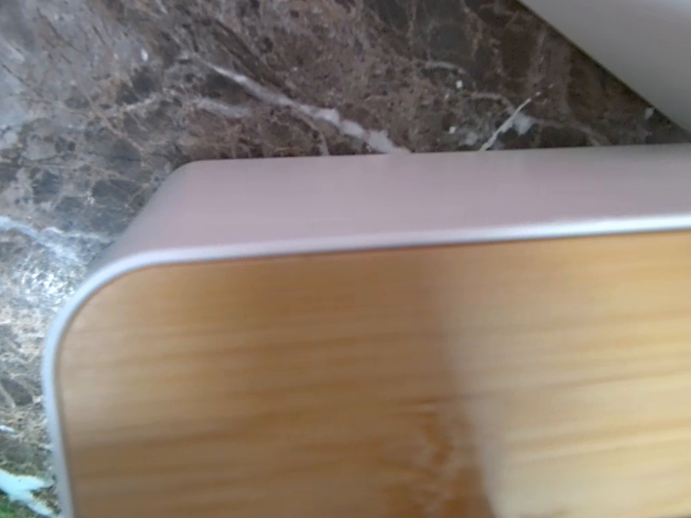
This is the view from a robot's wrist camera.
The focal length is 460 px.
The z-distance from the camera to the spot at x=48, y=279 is 135 millimetres.
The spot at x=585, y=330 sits 70 millimetres from the camera.
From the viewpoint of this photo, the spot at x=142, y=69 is 129 millimetres away.
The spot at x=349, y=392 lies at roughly 63 millimetres from the camera.
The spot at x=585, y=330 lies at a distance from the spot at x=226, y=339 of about 50 millimetres.
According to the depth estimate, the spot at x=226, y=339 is 57 millimetres from the camera.
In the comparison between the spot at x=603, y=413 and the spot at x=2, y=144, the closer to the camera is the spot at x=603, y=413.
